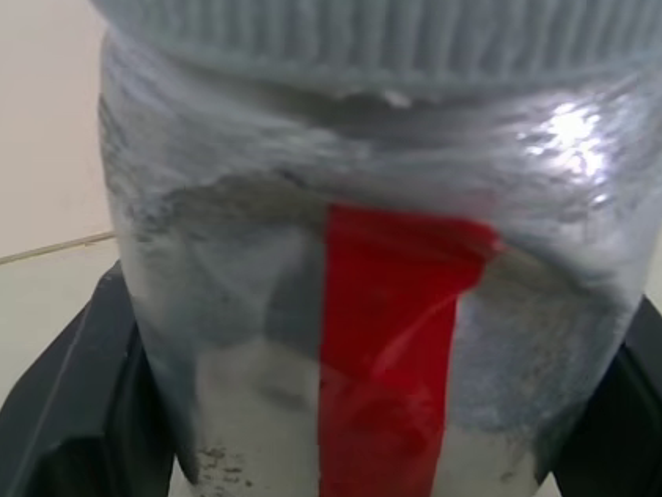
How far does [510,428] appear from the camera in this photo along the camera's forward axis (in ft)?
0.208

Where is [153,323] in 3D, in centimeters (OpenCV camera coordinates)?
(-1.8, 0.7, 6.0)

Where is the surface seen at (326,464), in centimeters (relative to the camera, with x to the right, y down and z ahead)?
(0.0, 2.1, 6.2)

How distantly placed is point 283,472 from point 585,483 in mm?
35

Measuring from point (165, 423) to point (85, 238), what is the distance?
0.428 ft

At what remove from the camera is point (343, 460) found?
0.203 feet

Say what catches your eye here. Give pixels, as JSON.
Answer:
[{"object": "jar", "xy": [389, 315]}]

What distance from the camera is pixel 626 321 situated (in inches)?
2.57

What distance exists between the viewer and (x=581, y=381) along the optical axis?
0.211 ft

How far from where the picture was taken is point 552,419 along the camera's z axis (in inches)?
2.59

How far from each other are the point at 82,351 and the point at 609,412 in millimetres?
57

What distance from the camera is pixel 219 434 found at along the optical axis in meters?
0.064

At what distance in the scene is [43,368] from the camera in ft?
0.207

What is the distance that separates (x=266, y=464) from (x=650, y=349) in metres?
0.042

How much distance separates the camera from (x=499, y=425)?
63 mm
